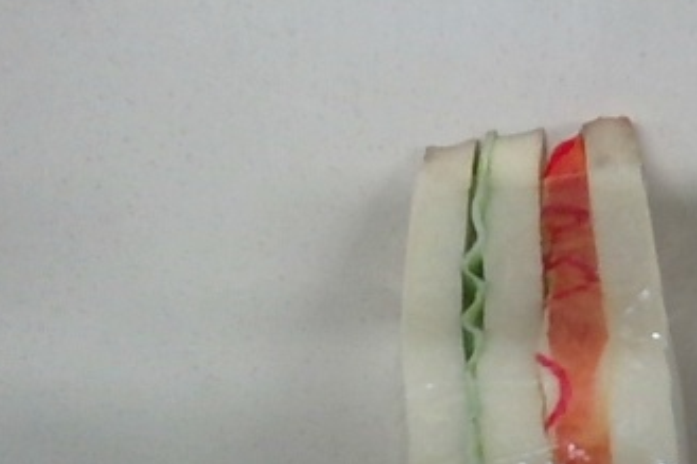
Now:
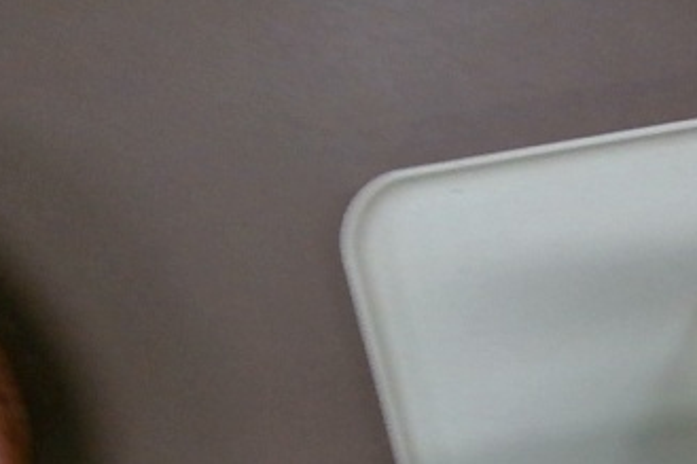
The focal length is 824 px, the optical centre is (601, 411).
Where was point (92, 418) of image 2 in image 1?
out of view
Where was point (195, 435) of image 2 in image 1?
out of view
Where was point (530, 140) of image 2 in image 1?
out of view
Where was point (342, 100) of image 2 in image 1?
out of view
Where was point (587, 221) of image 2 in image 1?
out of view
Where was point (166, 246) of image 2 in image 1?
out of view
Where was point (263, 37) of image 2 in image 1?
out of view
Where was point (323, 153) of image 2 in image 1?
out of view
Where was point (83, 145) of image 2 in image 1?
out of view
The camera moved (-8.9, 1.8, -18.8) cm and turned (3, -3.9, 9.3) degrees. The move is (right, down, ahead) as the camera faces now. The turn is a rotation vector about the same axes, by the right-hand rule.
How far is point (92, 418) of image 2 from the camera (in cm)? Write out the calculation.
Match in image 1: out of view, so can't triangulate
Estimated depth ≈ 39.1 cm
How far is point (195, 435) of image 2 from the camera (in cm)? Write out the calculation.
Match in image 1: out of view, so can't triangulate
Estimated depth ≈ 39.6 cm
